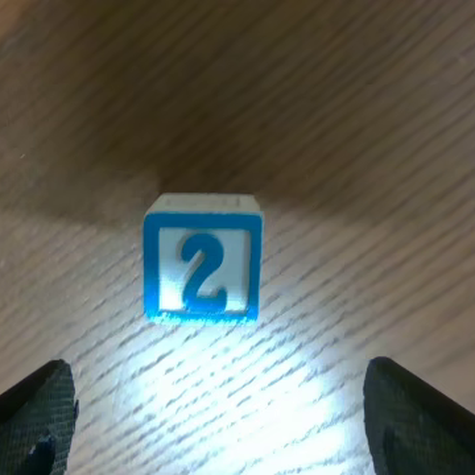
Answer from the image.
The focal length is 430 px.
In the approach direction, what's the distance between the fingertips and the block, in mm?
23 millimeters
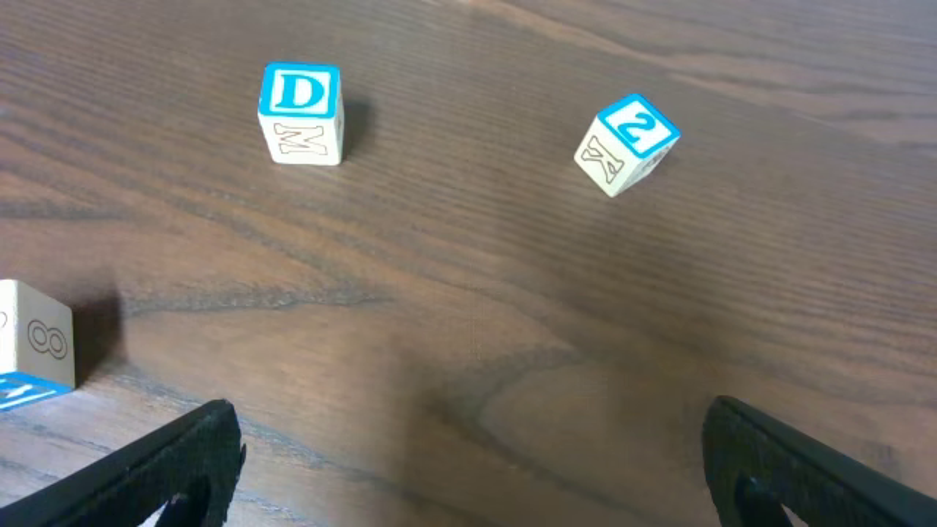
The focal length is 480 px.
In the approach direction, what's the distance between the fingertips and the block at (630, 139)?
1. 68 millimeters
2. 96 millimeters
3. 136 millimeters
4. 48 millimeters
3. 136 millimeters
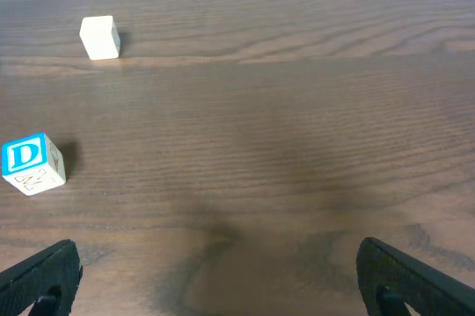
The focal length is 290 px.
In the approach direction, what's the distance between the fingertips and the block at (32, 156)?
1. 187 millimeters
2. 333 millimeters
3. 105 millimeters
3. 105 millimeters
